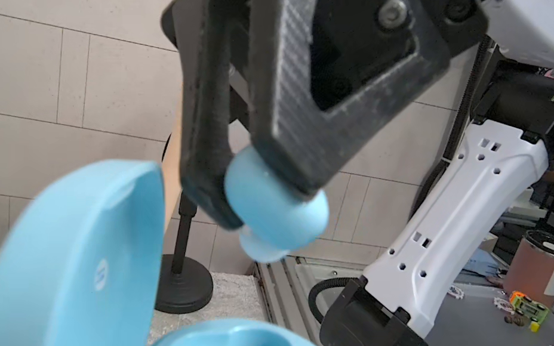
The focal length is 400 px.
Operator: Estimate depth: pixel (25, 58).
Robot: The camera sees pixel (25, 58) at a depth of 21.1 inches.
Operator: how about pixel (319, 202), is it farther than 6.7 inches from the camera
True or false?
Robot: false
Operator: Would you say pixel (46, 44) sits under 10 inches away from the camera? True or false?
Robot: false
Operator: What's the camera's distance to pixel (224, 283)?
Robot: The z-distance from the camera to pixel (224, 283) is 24.5 inches.
